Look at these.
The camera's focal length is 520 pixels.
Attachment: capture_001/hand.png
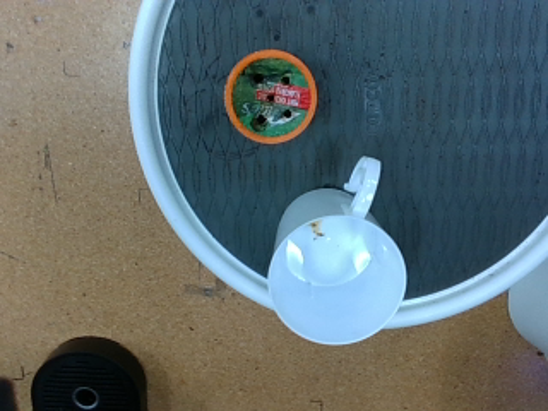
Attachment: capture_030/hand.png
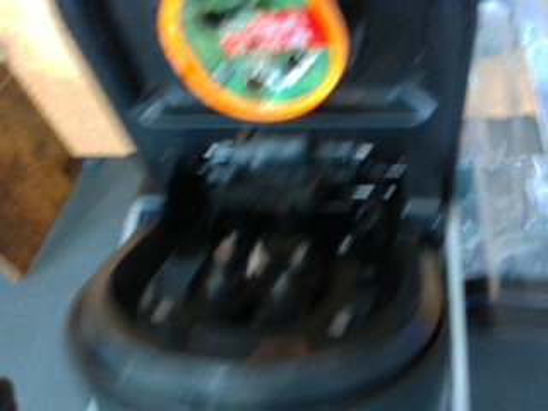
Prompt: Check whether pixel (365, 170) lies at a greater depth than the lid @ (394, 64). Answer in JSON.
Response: {"estimate": true}

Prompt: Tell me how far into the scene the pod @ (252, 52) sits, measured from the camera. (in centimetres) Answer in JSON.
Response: {"estimate_cm": 14.7}

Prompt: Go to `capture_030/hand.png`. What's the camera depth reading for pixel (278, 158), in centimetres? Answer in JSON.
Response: {"estimate_cm": 18.3}

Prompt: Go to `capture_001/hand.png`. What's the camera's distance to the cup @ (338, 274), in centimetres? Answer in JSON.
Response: {"estimate_cm": 34.5}

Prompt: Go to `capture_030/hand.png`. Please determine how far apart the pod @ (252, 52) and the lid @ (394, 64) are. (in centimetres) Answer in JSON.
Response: {"estimate_cm": 4.4}

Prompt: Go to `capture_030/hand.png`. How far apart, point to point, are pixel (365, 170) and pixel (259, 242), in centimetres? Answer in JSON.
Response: {"estimate_cm": 5.1}

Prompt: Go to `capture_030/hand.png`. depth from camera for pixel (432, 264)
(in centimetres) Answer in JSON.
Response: {"estimate_cm": 15.5}

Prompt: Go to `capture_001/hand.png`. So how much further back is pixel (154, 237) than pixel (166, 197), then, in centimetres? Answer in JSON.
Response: {"estimate_cm": 20.7}

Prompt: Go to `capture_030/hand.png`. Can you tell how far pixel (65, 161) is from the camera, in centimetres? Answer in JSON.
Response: {"estimate_cm": 62.8}

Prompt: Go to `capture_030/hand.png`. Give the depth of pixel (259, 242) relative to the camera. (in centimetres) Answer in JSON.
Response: {"estimate_cm": 16.4}

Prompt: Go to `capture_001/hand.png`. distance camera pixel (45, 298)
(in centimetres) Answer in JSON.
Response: {"estimate_cm": 56.7}

